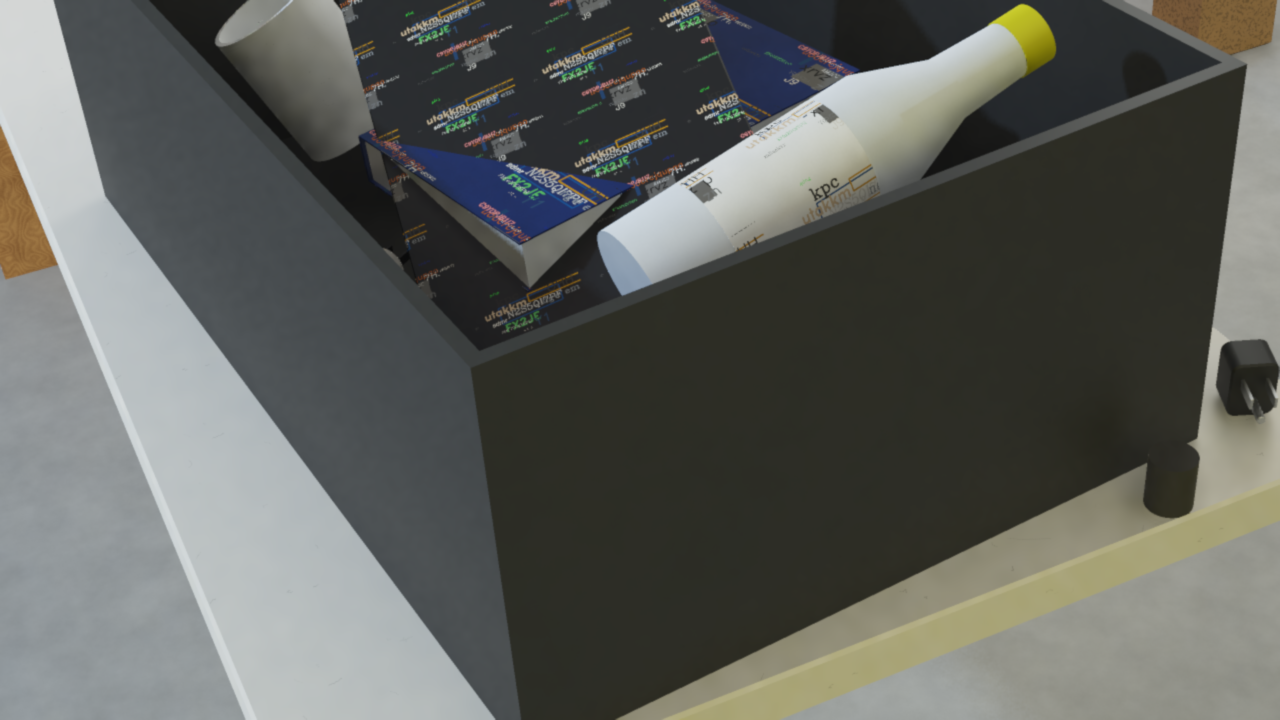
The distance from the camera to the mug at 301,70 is 46.2 inches.
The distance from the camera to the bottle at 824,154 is 34.2 inches.
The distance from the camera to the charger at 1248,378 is 40.3 inches.
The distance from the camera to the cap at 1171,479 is 37.9 inches.
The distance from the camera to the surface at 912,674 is 68.7 inches.
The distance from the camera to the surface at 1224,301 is 85.5 inches.
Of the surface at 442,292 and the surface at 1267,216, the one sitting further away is the surface at 1267,216.
